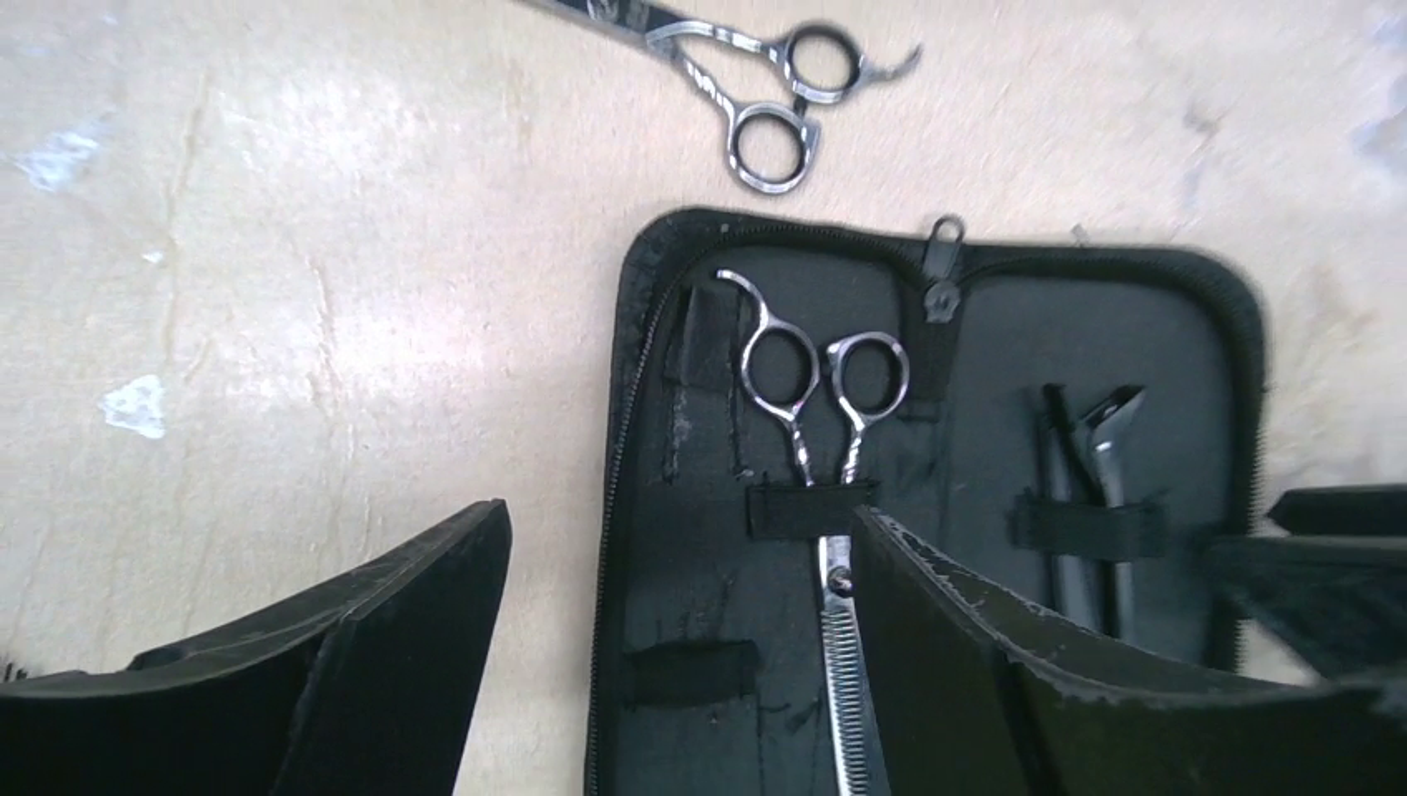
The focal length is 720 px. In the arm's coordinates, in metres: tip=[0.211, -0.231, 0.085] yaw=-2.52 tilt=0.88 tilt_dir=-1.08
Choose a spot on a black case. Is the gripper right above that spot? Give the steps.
Black case: at (1092, 319)
Spot straight below the gripper: (654, 494)
Offset right in the picture ≈ 0.141 m
Offset up in the picture ≈ 0.054 m
Picture right, in the arm's axes = (cos(yaw), sin(yaw)) = (cos(-2.52), sin(-2.52)) = (-0.813, -0.582)
Picture up, in the arm's axes = (-sin(yaw), cos(yaw)) = (0.582, -0.813)
Move = offset right × picture right + offset up × picture up = 0.141 × (-0.813, -0.582) + 0.054 × (0.582, -0.813) = (-0.083, -0.126) m
Goal = tip + move = (0.211, -0.231) + (-0.083, -0.126) = (0.128, -0.357) m
Distance to move = √((-0.083)² + (-0.126)²) = 0.151 m
Lined up (within 0.02 m)? 0.151 ≥ 0.02, so no
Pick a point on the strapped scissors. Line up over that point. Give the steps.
Strapped scissors: at (842, 654)
Spot straight below the gripper: (654, 494)
Offset right in the picture ≈ 0.058 m
Offset up in the picture ≈ -0.051 m
Picture right, in the arm's axes = (cos(yaw), sin(yaw)) = (cos(-2.52), sin(-2.52)) = (-0.813, -0.582)
Picture up, in the arm's axes = (-sin(yaw), cos(yaw)) = (0.582, -0.813)
Move = offset right × picture right + offset up × picture up = 0.058 × (-0.813, -0.582) + (-0.051) × (0.582, -0.813) = (-0.077, 0.008) m
Goal = tip + move = (0.211, -0.231) + (-0.077, 0.008) = (0.134, -0.223) m
Distance to move = √((-0.077)² + 0.008²) = 0.077 m
Lined up already (within 0.02 m)? 0.077 ≥ 0.02, so no
